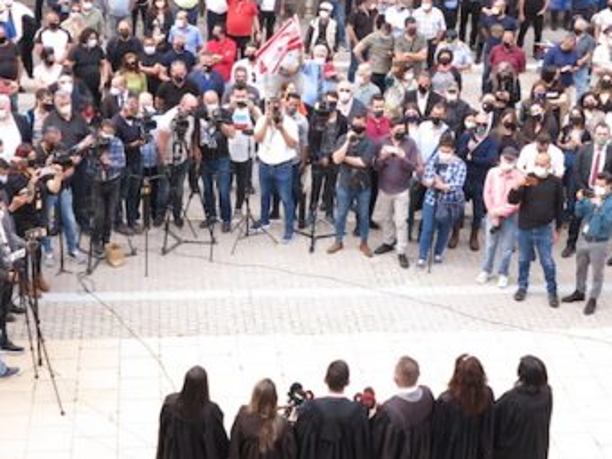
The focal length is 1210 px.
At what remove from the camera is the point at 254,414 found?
837 cm

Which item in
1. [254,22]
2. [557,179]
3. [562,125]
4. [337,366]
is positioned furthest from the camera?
[254,22]

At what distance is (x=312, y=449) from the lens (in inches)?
332

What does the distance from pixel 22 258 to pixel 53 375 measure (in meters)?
1.12

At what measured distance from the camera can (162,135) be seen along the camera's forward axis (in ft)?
44.7

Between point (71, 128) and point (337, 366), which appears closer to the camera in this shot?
point (337, 366)

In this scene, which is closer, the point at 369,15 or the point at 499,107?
the point at 499,107

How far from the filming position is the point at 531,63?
71.0ft

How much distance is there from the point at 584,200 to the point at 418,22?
6.62 metres

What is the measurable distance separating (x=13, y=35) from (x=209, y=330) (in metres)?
6.99

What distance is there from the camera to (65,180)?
13028mm

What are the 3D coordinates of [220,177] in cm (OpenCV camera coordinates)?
(-100, -61, 1415)

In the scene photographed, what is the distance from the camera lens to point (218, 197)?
14484 mm

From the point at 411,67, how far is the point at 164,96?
451cm

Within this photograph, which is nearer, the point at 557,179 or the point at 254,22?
the point at 557,179

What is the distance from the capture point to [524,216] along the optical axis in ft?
41.7

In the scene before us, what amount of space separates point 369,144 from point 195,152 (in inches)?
78.7

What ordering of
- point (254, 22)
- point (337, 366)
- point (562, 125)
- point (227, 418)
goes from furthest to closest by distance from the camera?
1. point (254, 22)
2. point (562, 125)
3. point (227, 418)
4. point (337, 366)

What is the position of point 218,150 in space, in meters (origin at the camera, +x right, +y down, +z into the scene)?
(-1.00, -0.90, 13.87)

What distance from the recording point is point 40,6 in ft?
69.2

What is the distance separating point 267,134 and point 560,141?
3.53 metres

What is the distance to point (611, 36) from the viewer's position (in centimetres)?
1740

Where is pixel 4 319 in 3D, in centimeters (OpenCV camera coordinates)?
(-284, 85, 1144)
